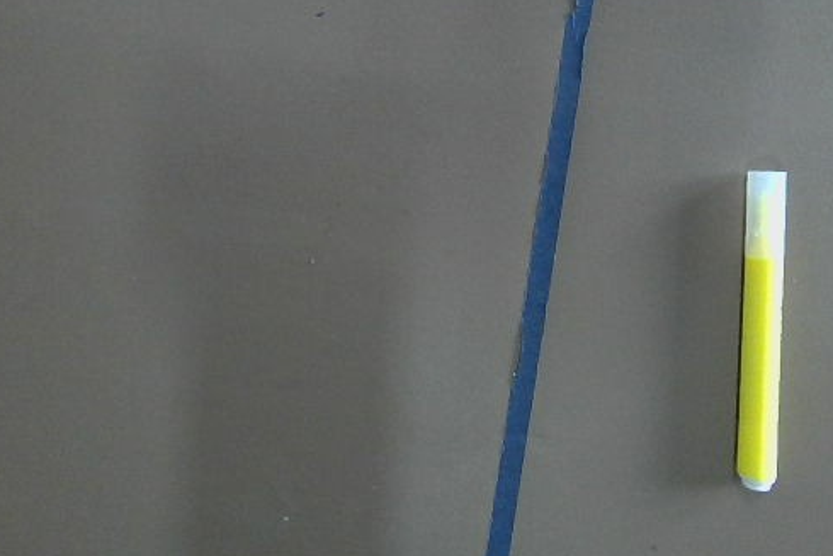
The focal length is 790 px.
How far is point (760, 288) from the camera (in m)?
0.328
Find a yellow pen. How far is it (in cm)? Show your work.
Position in the image: (764, 240)
Edges: (756, 490), (766, 172)
Size in pixels = sqrt((766 - 756)^2 + (490 - 172)^2) = 318 px
Real size: about 13.4 cm
Depth = focal length * real size / size in pixels = 790 * 13.4 / 318 = 33.3 cm
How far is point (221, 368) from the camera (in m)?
0.343
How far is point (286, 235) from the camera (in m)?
0.340
